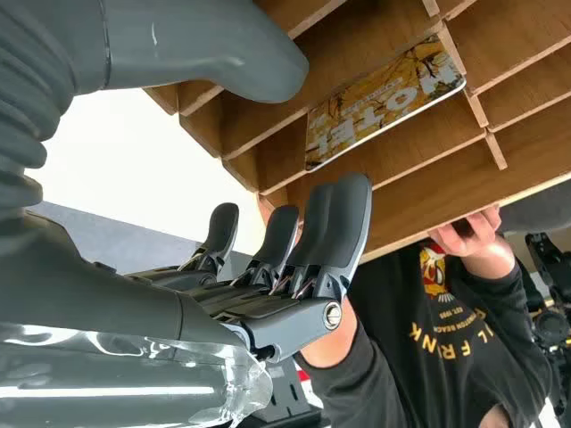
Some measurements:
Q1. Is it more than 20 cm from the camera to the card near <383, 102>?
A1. no

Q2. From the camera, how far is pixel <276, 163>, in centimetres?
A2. 15.1

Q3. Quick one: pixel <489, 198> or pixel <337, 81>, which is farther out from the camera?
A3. pixel <489, 198>

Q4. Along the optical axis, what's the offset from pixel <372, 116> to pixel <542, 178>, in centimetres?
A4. 3.9

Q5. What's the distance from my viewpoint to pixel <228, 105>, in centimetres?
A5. 14.6

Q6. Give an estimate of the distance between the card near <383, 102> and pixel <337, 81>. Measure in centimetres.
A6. 2.3

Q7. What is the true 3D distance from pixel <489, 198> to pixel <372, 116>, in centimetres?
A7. 7.6

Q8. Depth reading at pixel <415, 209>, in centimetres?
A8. 16.6

